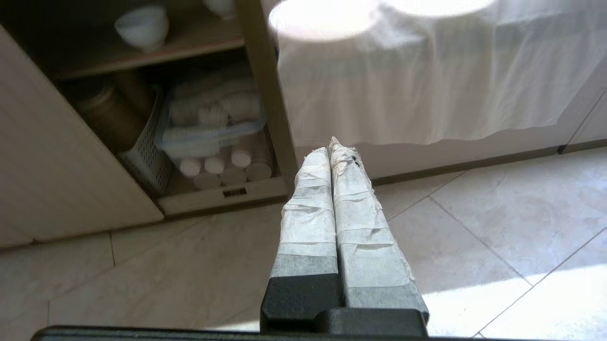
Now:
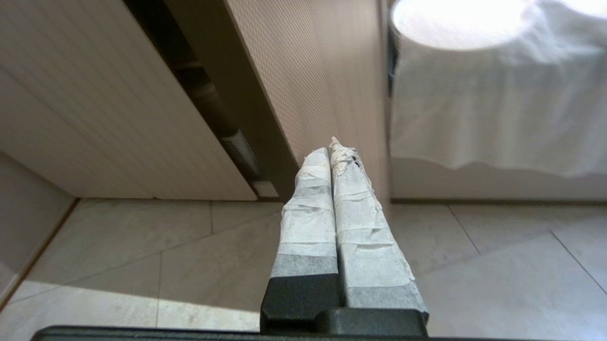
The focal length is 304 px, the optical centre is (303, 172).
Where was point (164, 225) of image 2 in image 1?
[51, 270]
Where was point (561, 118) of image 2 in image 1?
[411, 93]
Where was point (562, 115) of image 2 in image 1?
[411, 91]
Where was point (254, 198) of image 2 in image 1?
[161, 217]
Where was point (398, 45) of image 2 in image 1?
[277, 41]
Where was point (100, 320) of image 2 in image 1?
out of view
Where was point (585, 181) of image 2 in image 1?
[442, 148]
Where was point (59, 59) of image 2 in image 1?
out of view
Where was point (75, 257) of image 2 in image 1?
out of view
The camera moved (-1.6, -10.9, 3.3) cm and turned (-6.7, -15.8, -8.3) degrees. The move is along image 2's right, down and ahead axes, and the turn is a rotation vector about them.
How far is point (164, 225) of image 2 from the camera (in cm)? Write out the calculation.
In image 1: (51, 270)
Lens distortion: small
With the camera's turn undone = (51, 270) rotated by (6.7, 15.8, 8.3) degrees = (165, 195)
Disparity in y = 195 - 225 = -30 px
Pixels from centre = 195 - 172 = 23 px
Depth = (focal length * move down - pixels from centre * move ahead) / disparity = (304 * (-10.9) - 23 * 3.3) / (-30) = (-3313.6 - 75.9) / (-30) = -3389.5 / (-30) = 113.0 cm
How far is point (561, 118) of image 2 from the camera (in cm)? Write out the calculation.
In image 1: (411, 93)
Lens distortion: small
With the camera's turn undone = (411, 93) rotated by (6.7, 15.8, 8.3) degrees = (542, 64)
Disparity in y = 64 - 118 = -54 px
Pixels from centre = 64 - 172 = -108 px
Depth = (focal length * move down - pixels from centre * move ahead) / disparity = (304 * (-10.9) - (-108) * 3.3) / (-54) = (-3313.6 - (-356.4)) / (-54) = -2957.2 / (-54) = 54.8 cm
